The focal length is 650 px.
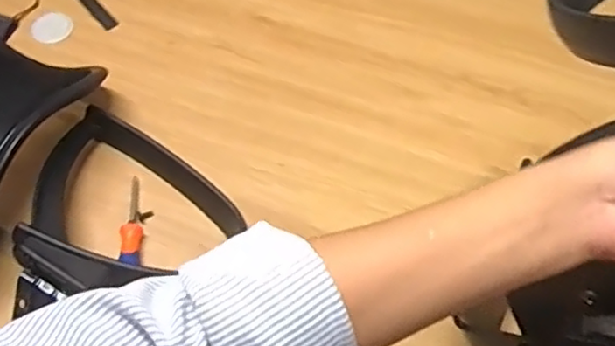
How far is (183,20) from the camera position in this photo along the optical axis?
1.038 metres

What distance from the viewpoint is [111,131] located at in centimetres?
87.0

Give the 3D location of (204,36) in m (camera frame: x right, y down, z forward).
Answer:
(-0.167, -0.220, 1.021)

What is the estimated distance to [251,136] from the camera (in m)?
0.919

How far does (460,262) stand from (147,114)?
2.142 ft

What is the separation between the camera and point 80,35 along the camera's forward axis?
100.4cm

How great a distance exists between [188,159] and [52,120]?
0.624 feet

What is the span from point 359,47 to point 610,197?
714 millimetres

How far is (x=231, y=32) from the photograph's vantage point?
1.034 meters

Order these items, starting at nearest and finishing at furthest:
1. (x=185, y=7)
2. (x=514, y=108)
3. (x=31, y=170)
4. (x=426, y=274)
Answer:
(x=426, y=274) < (x=31, y=170) < (x=514, y=108) < (x=185, y=7)

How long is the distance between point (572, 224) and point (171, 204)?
59.5cm

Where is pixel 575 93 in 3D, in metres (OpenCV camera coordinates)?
(0.361, -0.110, 0.963)

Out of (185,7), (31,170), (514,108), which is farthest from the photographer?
(185,7)

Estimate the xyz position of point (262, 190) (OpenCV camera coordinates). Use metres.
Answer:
(-0.063, 0.024, 0.870)

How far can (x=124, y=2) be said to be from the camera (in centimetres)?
105.3

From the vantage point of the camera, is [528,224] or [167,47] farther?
[167,47]

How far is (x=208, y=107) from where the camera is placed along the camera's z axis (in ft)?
3.067

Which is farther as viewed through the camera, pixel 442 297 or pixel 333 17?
pixel 333 17

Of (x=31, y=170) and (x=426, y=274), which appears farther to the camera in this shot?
(x=31, y=170)

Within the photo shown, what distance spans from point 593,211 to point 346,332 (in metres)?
0.139

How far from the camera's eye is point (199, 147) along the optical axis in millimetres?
893

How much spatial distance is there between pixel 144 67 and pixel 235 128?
0.175m

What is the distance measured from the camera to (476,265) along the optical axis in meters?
0.355
